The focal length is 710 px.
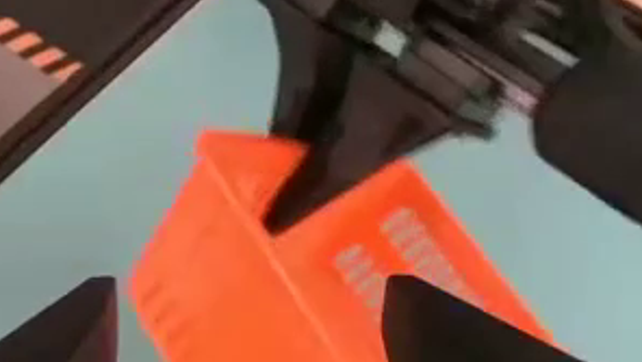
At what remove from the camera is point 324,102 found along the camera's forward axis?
0.770 ft

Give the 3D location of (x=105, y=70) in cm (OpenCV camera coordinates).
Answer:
(-13.0, -6.7, 41.4)

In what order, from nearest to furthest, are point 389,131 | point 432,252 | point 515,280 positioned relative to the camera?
point 389,131, point 432,252, point 515,280

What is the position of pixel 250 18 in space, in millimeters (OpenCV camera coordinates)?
(-48, -107, 467)

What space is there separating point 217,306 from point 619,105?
107mm

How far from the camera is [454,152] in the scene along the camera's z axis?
1.488ft

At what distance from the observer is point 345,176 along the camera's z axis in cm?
23.1

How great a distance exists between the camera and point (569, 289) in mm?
420

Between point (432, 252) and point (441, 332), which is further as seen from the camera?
point (432, 252)

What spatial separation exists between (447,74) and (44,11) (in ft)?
5.45

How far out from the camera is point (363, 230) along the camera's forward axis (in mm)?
315

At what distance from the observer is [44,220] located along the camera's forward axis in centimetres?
34.3

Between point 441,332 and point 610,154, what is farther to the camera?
point 610,154

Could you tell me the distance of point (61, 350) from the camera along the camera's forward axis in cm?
7.5

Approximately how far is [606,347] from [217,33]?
28.7cm

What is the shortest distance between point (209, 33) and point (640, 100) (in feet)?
1.05

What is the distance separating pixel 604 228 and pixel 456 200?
9.2 cm

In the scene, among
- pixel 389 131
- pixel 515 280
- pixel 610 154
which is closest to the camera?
pixel 610 154

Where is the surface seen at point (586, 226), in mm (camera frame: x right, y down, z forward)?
(154, 27, 450)

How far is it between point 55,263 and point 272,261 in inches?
7.93

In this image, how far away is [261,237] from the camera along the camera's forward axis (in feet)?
0.57

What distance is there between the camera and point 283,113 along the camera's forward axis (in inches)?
9.27

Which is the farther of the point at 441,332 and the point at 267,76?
the point at 267,76
